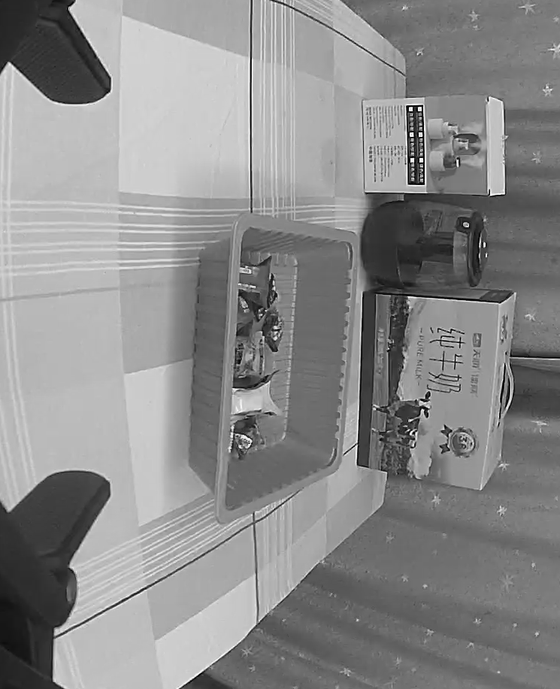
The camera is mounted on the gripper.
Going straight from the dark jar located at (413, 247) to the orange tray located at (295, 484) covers 36.7 centimetres.
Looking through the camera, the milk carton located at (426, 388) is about 78.3 centimetres away.
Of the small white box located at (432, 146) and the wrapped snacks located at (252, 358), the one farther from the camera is the small white box.
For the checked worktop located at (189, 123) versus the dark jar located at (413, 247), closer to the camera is the checked worktop.
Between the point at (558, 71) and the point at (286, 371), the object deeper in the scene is the point at (558, 71).
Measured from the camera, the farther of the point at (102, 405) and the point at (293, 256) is the point at (293, 256).
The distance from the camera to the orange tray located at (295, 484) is 57.7 centimetres.
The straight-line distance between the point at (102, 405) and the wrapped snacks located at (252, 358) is 17.1 centimetres.
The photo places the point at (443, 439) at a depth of 78.4 centimetres.
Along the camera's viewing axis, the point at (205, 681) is 147.6 centimetres out.
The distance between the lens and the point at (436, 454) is 79.4 centimetres.
